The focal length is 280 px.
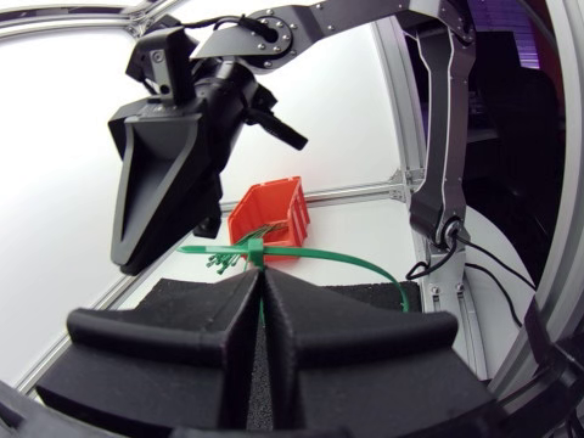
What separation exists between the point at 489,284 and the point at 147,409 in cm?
48.5

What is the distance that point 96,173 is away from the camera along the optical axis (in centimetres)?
59.1

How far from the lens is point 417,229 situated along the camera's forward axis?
0.360 meters

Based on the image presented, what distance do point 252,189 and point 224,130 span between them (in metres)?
0.567

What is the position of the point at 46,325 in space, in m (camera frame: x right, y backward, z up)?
(-0.547, -0.410, -0.264)

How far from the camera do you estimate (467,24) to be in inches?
8.38

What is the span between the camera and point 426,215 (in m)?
0.334

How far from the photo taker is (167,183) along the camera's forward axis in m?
0.124

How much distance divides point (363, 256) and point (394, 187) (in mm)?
270

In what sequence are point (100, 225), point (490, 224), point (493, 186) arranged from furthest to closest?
point (493, 186), point (100, 225), point (490, 224)

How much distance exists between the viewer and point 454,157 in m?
0.289

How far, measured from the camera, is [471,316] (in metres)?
0.305

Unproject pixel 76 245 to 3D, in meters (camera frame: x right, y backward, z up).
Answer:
(-0.523, -0.523, -0.076)

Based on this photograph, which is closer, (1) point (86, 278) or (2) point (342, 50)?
(1) point (86, 278)

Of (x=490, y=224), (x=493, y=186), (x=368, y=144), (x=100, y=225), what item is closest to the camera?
(x=490, y=224)

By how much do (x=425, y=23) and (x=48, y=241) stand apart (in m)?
0.806

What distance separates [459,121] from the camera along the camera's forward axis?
0.889 feet

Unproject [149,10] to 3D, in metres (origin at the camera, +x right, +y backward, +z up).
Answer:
(-0.453, -0.622, 0.685)

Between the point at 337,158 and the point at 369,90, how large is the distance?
216 millimetres

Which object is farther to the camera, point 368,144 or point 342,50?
point 368,144

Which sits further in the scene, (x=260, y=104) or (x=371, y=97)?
(x=371, y=97)

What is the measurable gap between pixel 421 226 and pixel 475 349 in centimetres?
18.5

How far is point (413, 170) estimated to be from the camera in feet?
2.248
